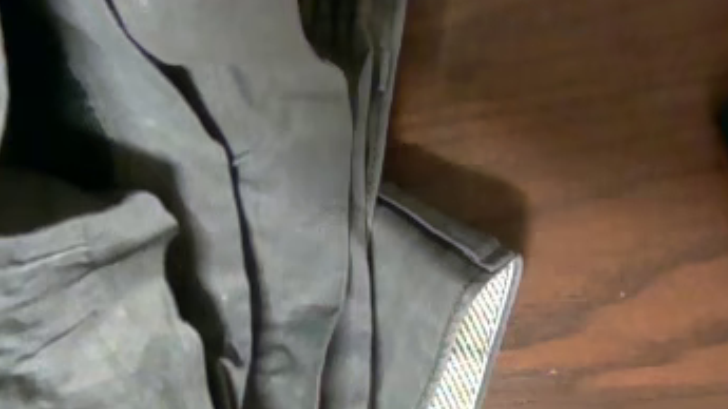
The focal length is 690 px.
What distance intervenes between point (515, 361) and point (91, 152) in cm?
14.2

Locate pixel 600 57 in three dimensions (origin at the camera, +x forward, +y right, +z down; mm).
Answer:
(214, 70, -43)

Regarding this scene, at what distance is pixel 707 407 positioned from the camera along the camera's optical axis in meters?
0.200

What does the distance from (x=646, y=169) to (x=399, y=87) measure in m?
0.077

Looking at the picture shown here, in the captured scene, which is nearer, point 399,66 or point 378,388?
point 378,388

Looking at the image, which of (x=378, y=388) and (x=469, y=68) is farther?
(x=469, y=68)

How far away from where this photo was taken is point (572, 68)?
0.215 m

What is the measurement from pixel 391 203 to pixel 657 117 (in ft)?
0.268

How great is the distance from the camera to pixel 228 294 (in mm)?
193

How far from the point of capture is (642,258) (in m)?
0.207

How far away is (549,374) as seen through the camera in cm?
20.7

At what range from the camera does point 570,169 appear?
0.696 feet

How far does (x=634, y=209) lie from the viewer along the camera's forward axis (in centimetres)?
20.8

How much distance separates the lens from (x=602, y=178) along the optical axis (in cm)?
21.0

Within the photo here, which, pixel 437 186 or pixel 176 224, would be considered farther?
pixel 437 186

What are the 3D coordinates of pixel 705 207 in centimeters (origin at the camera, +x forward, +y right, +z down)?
(20.6, 9.8, 0.1)

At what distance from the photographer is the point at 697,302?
0.203 metres

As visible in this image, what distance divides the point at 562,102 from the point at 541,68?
0.48 inches

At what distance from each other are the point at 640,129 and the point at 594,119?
0.044 feet

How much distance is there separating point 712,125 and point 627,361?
0.237 ft

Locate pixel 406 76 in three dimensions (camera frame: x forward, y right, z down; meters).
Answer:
(0.222, 0.013, -0.040)
